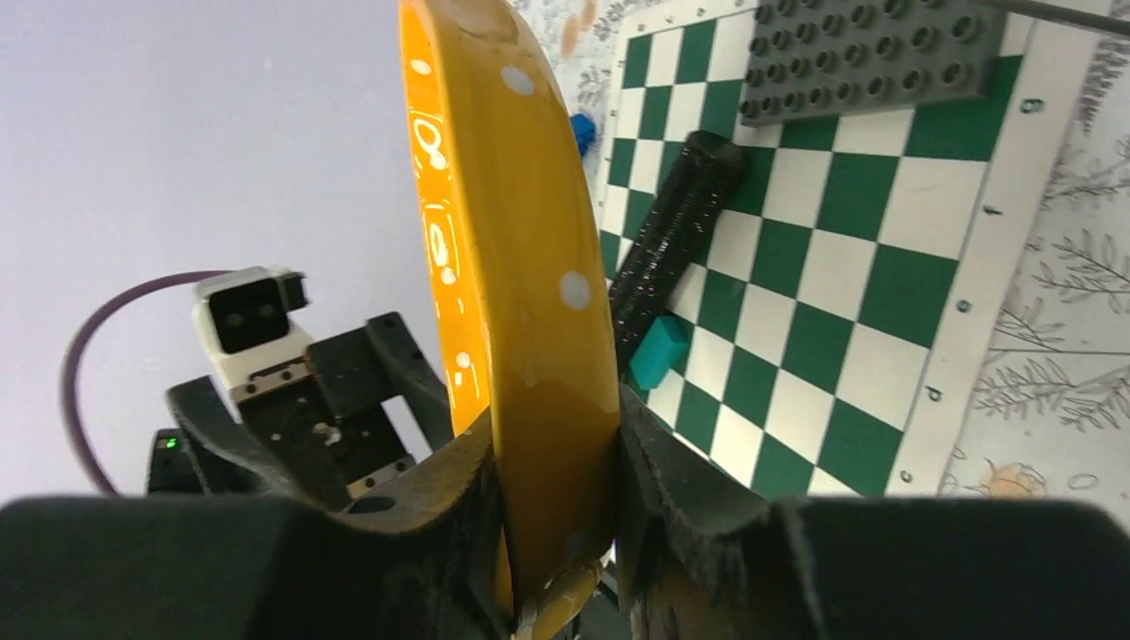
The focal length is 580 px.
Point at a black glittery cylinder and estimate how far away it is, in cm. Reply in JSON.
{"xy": [704, 179], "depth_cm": 31.6}
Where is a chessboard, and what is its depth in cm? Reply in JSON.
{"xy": [837, 299], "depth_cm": 27.2}
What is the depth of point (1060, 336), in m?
0.19
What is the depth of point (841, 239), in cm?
27.0
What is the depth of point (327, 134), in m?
0.77
